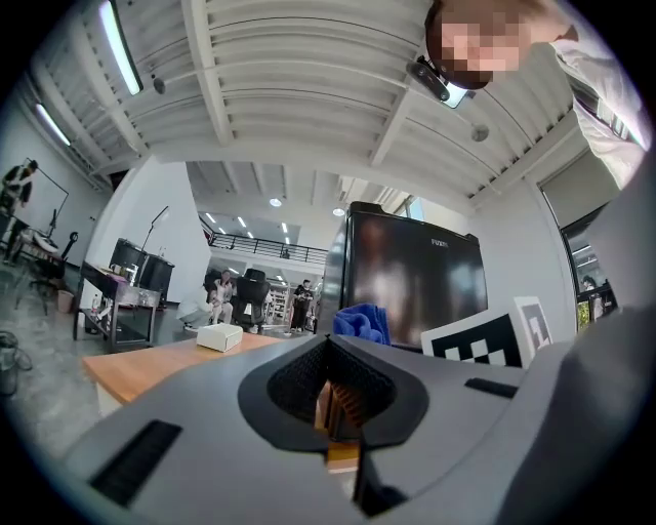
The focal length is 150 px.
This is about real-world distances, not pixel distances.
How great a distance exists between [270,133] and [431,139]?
2006mm

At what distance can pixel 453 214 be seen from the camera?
2502 millimetres

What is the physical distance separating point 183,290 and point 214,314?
1.792 metres

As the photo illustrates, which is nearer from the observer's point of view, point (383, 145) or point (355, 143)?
point (383, 145)

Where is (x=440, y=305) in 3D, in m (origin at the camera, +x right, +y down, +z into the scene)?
(0.233, 0.094, 0.270)

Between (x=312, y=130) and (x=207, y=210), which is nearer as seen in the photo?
(x=312, y=130)

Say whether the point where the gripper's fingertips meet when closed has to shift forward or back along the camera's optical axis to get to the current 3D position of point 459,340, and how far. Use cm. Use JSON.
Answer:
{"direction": "back", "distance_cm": 3.6}

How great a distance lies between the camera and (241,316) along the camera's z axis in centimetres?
200.8

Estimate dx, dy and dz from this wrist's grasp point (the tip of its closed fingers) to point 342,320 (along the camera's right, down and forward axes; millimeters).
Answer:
(13, 25, 80)

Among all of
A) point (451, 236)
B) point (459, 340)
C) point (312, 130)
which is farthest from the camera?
point (312, 130)

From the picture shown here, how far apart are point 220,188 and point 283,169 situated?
100.83 inches

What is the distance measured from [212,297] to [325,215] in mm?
4794

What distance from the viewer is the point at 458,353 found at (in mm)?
71

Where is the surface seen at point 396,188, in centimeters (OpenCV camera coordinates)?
(95.6, -98.0, 191.8)

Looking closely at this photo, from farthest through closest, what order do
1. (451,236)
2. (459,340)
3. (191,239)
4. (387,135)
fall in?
(191,239) > (387,135) > (451,236) > (459,340)

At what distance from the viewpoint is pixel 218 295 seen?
2.546 m

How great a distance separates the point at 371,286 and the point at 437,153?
7.750 feet

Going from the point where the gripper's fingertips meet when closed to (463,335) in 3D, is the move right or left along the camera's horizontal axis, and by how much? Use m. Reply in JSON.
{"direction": "right", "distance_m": 0.078}

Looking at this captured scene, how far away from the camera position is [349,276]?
0.271 meters

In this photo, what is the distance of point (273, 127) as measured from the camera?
1.503 m

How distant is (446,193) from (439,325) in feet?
8.525

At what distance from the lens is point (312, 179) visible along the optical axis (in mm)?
4349

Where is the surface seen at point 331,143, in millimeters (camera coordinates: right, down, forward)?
(63, -1479, 1697)

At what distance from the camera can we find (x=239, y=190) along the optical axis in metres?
4.770

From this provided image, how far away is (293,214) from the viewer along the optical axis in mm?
5487

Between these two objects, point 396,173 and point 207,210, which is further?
point 207,210

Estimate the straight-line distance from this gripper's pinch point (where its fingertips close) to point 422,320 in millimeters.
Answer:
237
